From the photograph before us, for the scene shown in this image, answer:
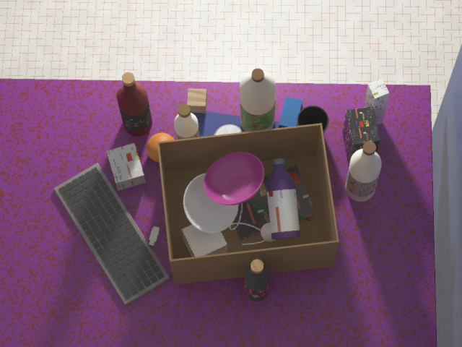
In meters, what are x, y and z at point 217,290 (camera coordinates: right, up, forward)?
(-0.033, -0.290, 3.501)

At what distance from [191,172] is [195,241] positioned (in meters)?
0.235

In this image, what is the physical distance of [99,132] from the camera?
3640 millimetres

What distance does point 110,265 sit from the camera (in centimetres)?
350.9

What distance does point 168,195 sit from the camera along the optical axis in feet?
11.743

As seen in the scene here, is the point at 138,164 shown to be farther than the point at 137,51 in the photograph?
No

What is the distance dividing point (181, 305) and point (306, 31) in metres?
1.296

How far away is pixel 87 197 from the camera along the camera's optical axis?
3566mm

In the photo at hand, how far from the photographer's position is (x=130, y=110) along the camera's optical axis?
346.4 centimetres

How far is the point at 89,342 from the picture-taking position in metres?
3.463

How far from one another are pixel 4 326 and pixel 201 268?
0.517m

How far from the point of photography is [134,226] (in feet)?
11.622

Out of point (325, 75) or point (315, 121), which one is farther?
point (325, 75)

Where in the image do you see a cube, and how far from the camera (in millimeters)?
(197, 100), 3613 millimeters

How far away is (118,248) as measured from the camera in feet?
11.554

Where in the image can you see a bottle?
[257, 100]

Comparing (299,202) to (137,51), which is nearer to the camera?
(299,202)

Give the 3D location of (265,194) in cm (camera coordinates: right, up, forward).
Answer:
(8.7, -5.2, 356.1)

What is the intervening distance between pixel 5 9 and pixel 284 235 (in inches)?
60.80
